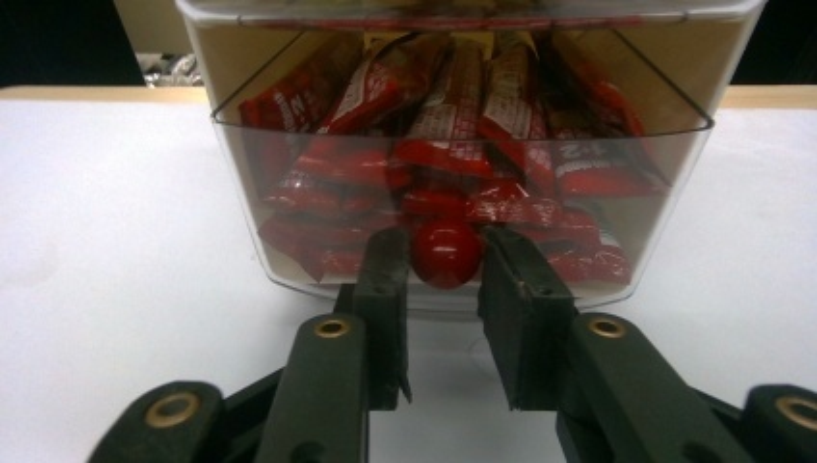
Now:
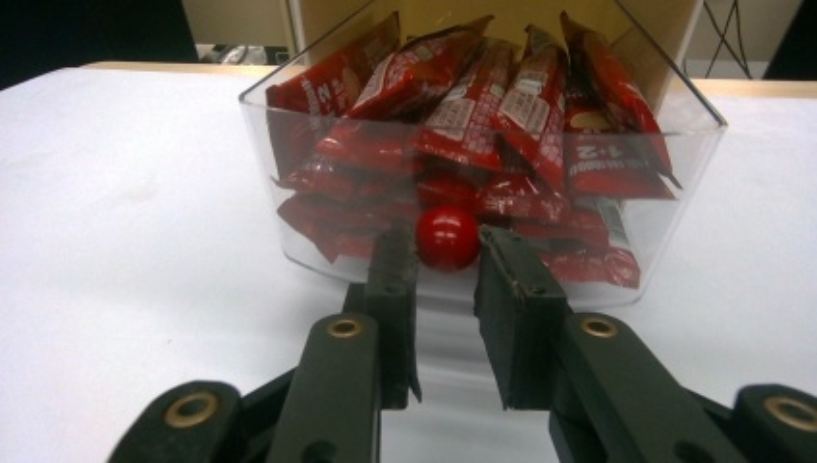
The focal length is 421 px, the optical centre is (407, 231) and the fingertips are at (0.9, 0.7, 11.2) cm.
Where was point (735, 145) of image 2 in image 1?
[723, 165]
